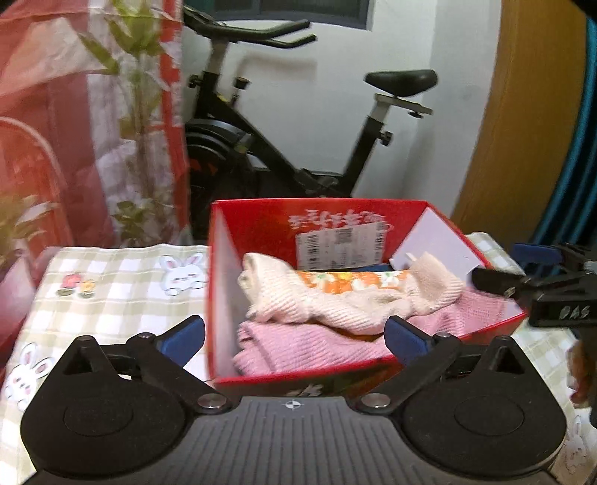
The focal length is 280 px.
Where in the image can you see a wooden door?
(522, 130)

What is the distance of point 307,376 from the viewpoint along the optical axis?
16.2 cm

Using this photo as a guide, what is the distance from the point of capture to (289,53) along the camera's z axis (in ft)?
3.091

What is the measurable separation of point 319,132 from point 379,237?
2.950 feet

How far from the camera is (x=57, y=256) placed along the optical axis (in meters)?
0.382

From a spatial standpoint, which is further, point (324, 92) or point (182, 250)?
point (324, 92)

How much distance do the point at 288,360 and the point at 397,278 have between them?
0.670 feet

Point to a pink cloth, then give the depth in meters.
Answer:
(298, 347), 0.209 meters

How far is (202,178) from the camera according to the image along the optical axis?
1.004 metres

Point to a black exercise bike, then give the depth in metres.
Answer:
(262, 147), 0.940 metres

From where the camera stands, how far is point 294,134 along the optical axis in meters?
1.154

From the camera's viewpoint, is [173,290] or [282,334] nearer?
[282,334]

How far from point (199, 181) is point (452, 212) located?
0.898 m

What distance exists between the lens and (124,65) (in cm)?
44.2

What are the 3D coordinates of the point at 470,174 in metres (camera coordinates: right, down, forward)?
(0.478, -0.211, 0.626)

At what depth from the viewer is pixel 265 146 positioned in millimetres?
937

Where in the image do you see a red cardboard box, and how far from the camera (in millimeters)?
(261, 224), 346 millimeters

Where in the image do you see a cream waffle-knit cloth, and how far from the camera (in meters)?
[335,305], 0.254 meters

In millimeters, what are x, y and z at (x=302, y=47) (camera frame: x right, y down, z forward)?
(33, -845, 925)

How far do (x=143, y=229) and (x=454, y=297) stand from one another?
754mm

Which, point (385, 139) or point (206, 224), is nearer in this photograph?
point (385, 139)

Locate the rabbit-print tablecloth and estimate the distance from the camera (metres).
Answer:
(111,290), 0.348 metres

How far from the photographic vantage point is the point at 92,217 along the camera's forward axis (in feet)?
1.622
